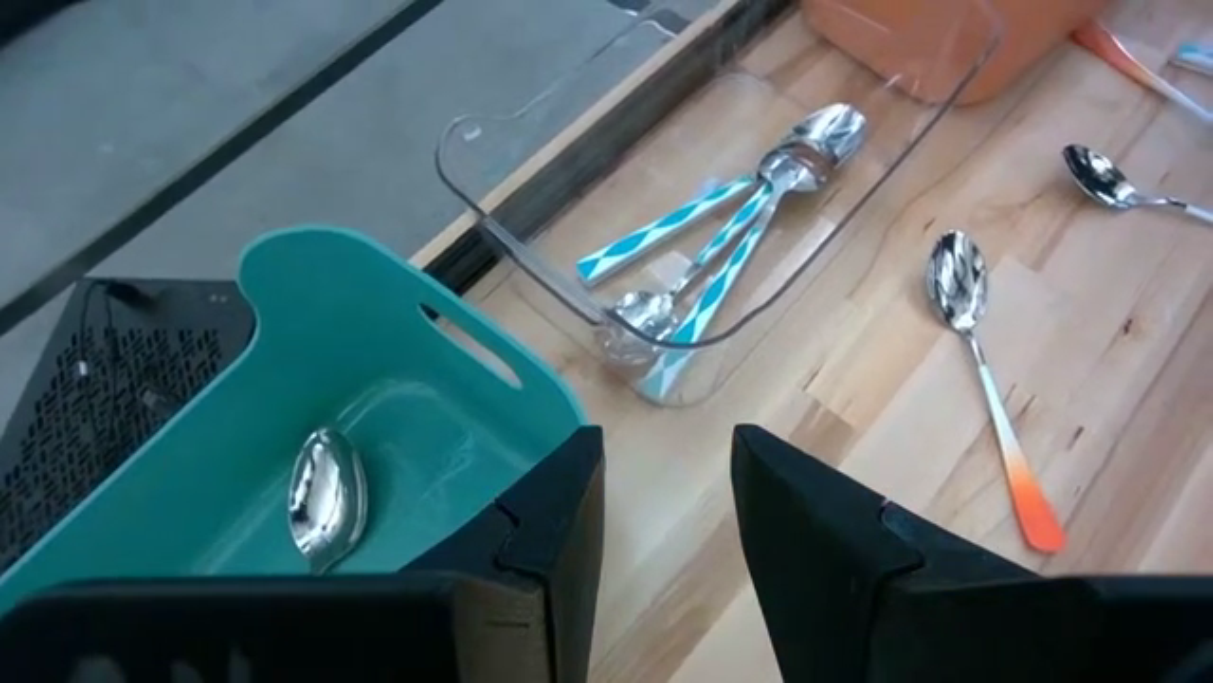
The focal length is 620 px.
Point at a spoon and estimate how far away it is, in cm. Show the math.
Position in the image: (958, 281)
Opposite edges: (943, 236), (1037, 548)
Span in pixels = √((1037 - 943)² + (548 - 236)²) = 326 px
Actual span ≈ 16.6 cm
Distance = focal length × actual span / span in pixels = 620 × 16.6 / 326 = 31.6 cm
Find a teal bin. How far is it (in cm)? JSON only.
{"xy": [452, 418], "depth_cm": 33.3}
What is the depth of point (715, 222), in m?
0.371
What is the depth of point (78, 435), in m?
0.640
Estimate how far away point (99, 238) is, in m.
1.467
